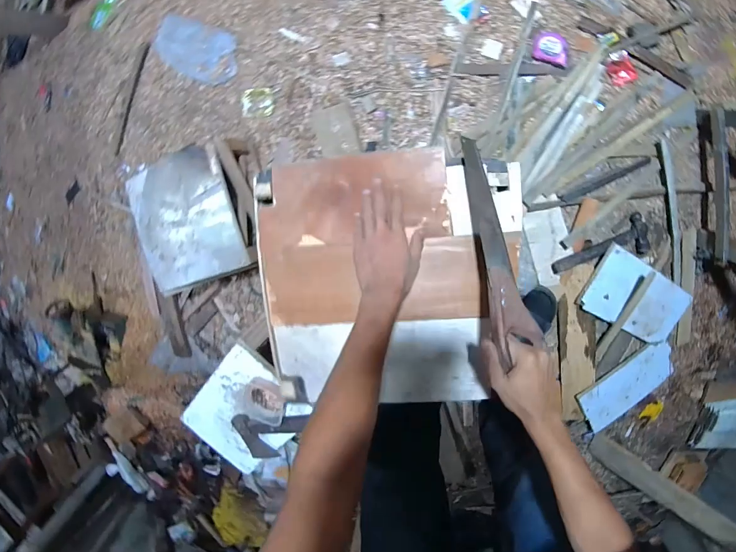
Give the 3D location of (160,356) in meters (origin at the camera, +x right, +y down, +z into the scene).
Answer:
(-0.743, 0.283, 1.204)

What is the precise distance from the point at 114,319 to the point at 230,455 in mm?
700

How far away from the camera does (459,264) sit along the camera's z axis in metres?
0.55

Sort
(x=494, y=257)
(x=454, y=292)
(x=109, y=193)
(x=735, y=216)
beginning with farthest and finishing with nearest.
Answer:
(x=109, y=193) → (x=735, y=216) → (x=454, y=292) → (x=494, y=257)

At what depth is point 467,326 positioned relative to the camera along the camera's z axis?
57.6 cm

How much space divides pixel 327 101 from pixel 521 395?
78.1cm

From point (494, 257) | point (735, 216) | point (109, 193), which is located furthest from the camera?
point (109, 193)

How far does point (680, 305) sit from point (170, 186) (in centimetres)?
140.0

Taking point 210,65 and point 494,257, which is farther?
point 210,65

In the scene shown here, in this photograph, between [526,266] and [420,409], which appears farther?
[526,266]

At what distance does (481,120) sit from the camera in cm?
81.5

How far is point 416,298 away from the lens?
0.59 metres

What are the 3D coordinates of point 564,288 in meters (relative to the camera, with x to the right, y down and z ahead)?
(0.494, 0.034, 0.879)

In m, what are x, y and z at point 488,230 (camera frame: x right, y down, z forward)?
(0.160, -0.061, 0.496)

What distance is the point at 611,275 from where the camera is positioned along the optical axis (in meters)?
0.80

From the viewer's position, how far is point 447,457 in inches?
44.26

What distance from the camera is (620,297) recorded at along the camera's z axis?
811 millimetres

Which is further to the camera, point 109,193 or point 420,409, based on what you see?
point 109,193

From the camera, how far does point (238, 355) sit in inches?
29.96

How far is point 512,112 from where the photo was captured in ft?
2.53

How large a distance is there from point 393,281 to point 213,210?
1.771ft

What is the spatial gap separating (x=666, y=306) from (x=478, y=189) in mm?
764

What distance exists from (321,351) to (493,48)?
751mm
